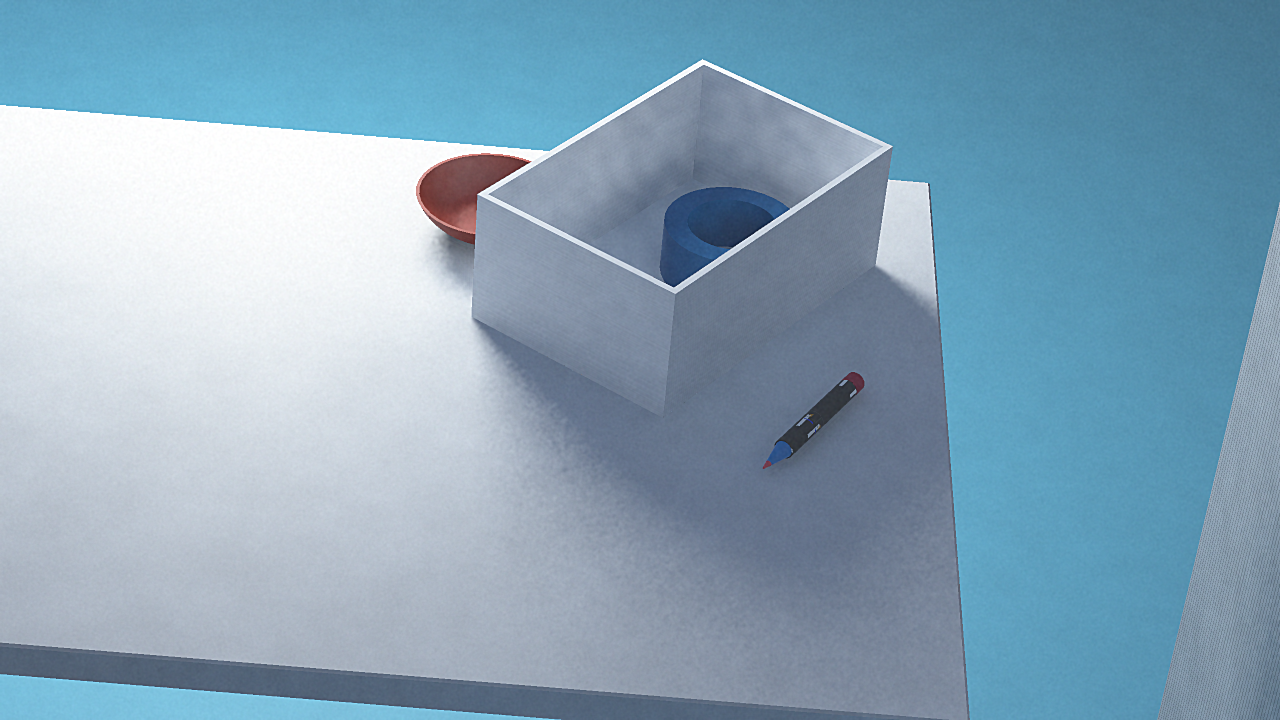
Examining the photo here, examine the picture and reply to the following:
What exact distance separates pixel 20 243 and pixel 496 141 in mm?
1469

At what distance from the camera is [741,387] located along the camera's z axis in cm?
244.2

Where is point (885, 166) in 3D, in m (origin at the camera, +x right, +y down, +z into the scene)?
(0.206, -0.162, 2.535)

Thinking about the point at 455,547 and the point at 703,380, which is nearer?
the point at 455,547

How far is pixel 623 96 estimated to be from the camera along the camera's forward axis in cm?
406.5

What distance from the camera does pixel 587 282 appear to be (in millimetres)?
2388

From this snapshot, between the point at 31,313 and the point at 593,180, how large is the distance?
1.566ft

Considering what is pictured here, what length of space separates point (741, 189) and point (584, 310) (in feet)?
0.816

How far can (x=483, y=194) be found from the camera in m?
2.424

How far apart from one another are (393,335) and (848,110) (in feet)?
5.627

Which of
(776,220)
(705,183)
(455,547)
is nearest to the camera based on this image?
(455,547)

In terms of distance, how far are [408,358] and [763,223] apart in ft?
1.115

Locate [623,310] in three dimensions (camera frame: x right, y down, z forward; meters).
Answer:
(-0.013, -0.039, 2.376)

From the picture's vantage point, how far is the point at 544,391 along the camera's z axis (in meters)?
2.418

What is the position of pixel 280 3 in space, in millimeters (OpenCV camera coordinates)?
(-498, -494, 4198)

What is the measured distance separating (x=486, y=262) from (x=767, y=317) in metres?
0.234

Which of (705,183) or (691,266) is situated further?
(705,183)

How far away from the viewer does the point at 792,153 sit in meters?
2.597

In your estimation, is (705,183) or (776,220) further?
(705,183)

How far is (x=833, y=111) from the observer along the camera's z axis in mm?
4075

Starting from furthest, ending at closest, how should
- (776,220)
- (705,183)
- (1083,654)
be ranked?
(1083,654) > (705,183) > (776,220)

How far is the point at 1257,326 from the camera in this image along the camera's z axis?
2.776m

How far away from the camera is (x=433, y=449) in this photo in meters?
2.346
